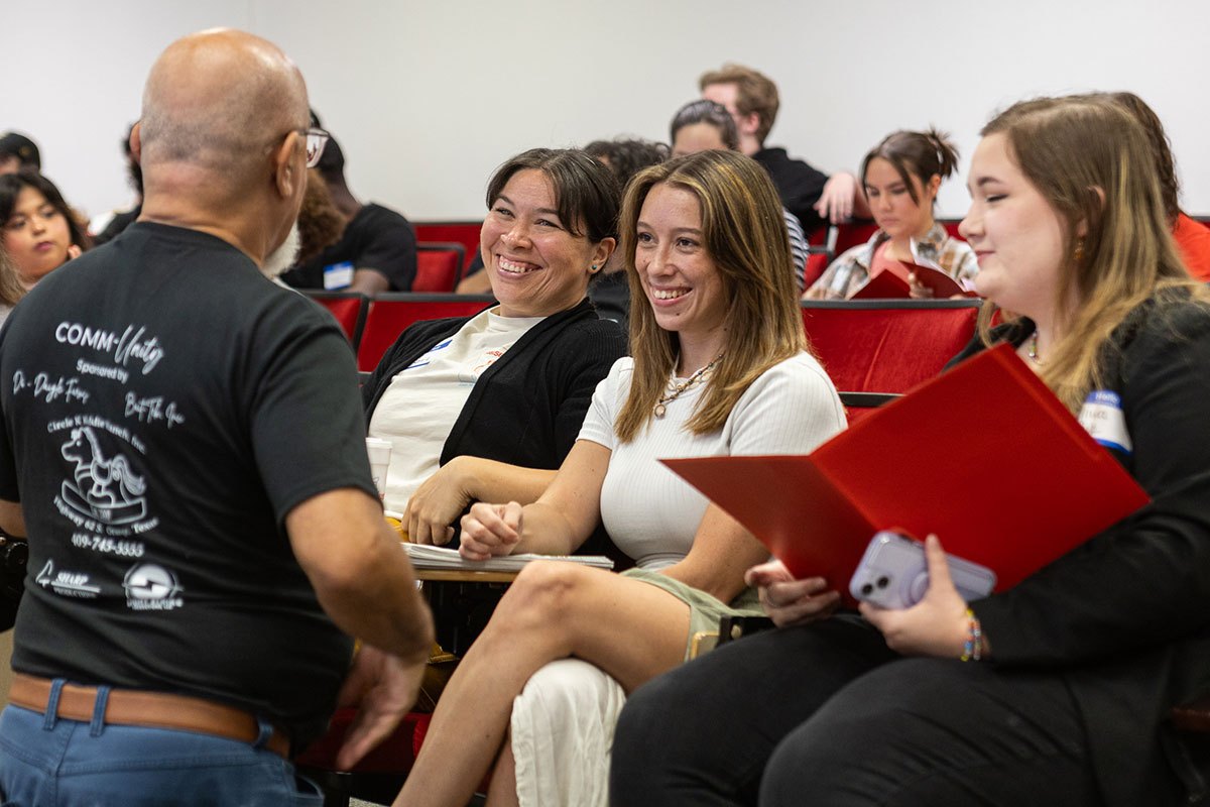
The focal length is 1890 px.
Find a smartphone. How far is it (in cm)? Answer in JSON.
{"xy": [910, 574], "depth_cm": 198.8}
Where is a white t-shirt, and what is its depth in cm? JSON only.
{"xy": [746, 431], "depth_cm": 246.3}
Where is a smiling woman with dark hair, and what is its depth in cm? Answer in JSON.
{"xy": [503, 352], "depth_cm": 301.8}
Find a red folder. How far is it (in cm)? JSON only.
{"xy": [934, 479], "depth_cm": 191.9}
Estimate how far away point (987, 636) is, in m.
1.964
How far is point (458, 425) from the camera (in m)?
2.889
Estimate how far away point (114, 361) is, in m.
1.883
